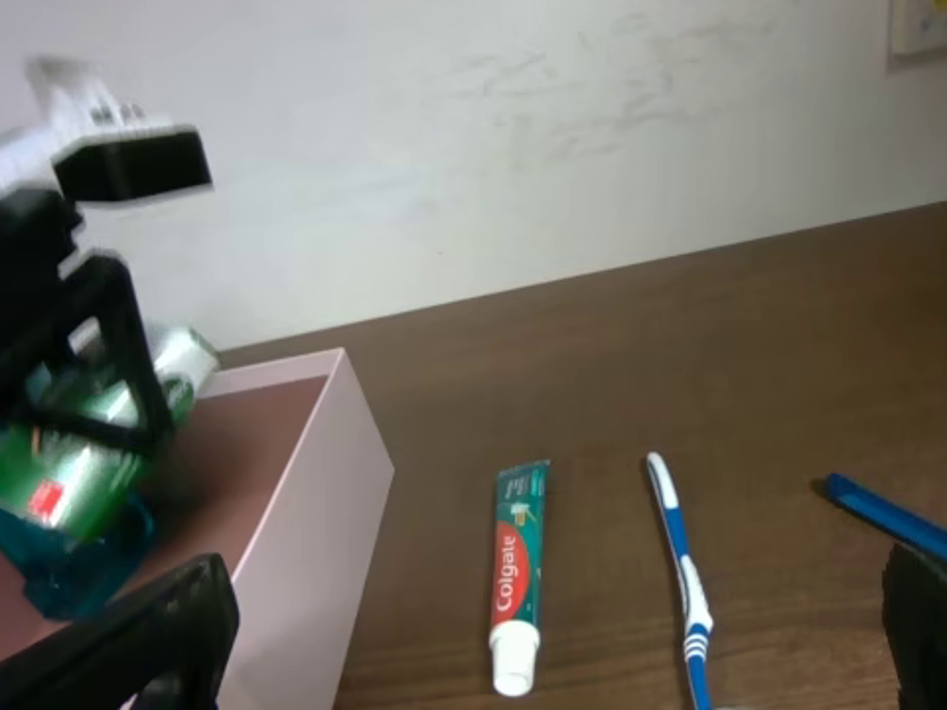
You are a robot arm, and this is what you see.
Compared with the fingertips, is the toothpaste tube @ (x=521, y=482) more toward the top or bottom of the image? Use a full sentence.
The toothpaste tube @ (x=521, y=482) is closer to the top edge than the fingertips.
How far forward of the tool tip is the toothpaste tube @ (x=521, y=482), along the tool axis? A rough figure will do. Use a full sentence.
In the gripper's forward direction, the gap from the tips to the toothpaste tube @ (x=521, y=482) measures 9 in.
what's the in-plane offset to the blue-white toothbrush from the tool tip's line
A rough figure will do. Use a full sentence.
The lateral and vertical move bringing the gripper in line with the blue-white toothbrush is 2 in right and 5 in down.
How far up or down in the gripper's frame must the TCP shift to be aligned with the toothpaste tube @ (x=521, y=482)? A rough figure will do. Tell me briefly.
Move the gripper 6 in down.
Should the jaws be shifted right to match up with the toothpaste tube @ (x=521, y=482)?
No
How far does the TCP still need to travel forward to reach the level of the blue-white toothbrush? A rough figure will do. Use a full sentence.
Projected onto the approach axis, the distance from the fingertips to the blue-white toothbrush comes to 5 in.
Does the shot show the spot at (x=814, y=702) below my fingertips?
Yes.
